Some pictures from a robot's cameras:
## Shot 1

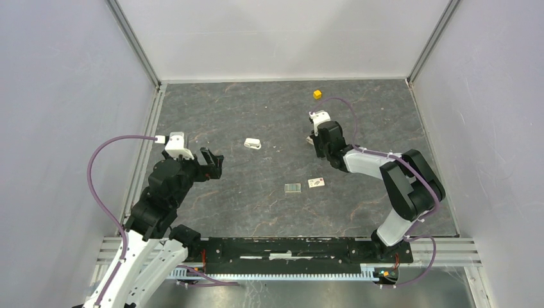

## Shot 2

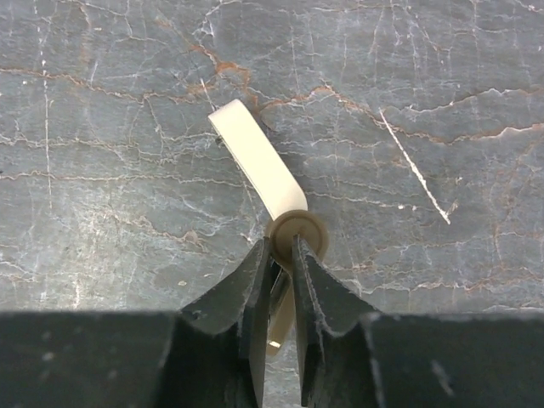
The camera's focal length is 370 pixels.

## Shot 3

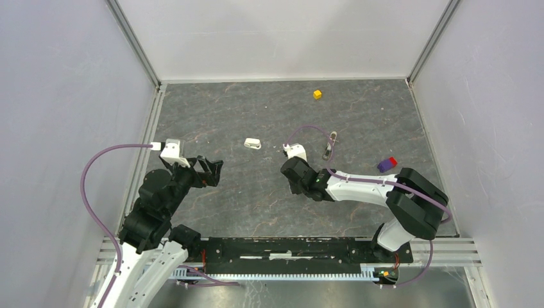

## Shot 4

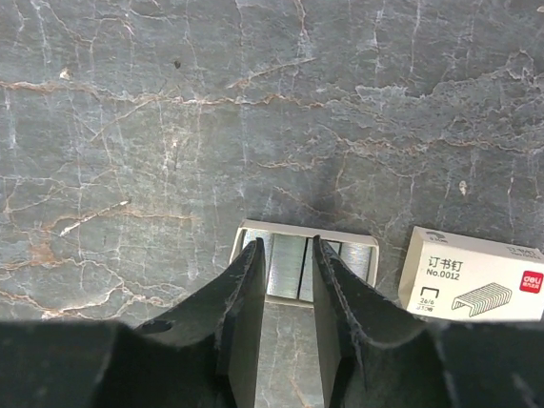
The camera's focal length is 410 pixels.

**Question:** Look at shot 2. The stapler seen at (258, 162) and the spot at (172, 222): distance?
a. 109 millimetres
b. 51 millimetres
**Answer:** b.

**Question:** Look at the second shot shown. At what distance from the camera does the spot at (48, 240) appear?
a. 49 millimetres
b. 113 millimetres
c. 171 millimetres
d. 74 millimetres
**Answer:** c.

